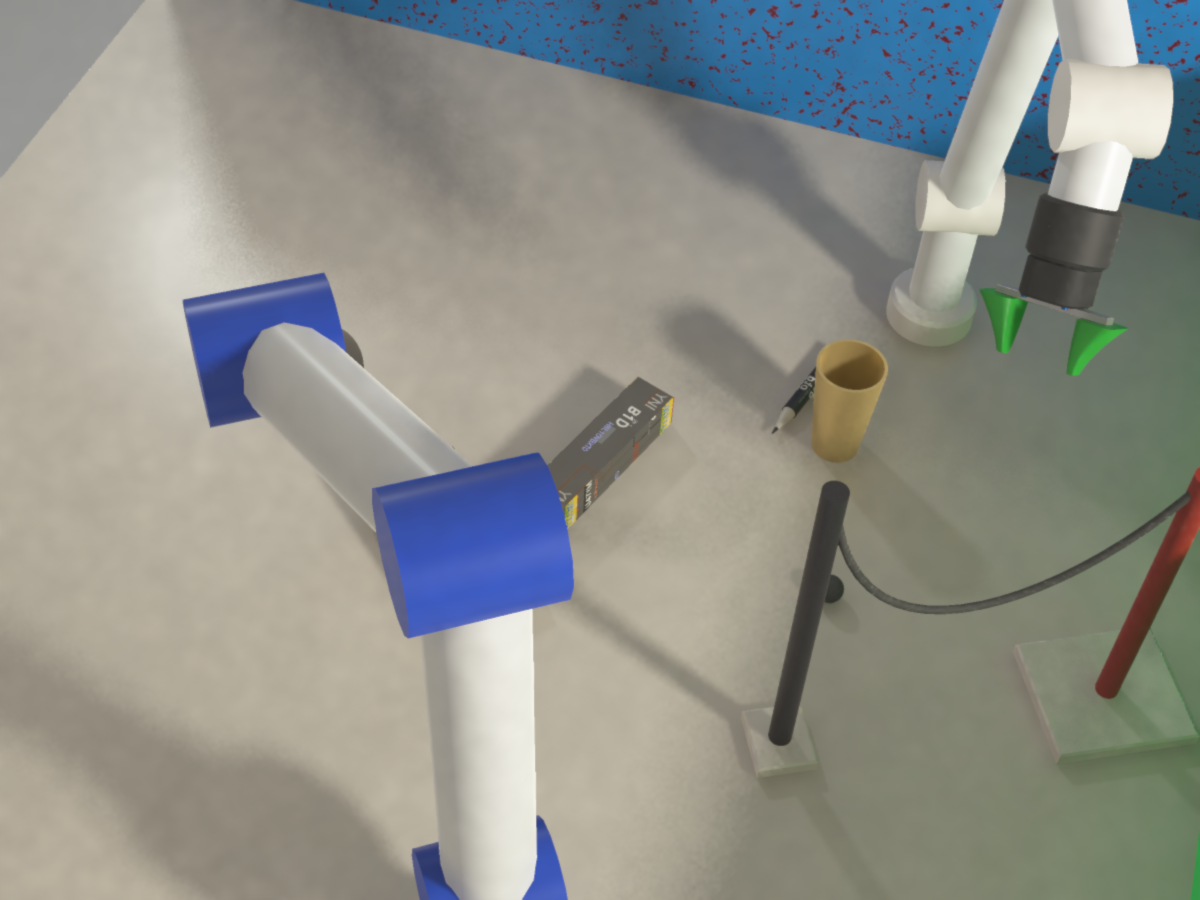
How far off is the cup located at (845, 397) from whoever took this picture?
5.4 feet.
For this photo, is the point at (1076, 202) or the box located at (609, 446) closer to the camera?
The point at (1076, 202).
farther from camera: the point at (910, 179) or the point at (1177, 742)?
The point at (910, 179).
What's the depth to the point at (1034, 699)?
5.2 feet.
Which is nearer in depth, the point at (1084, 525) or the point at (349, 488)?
The point at (349, 488).
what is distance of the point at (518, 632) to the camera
3.5 feet.
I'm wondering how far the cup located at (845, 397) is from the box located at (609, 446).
0.7 feet.
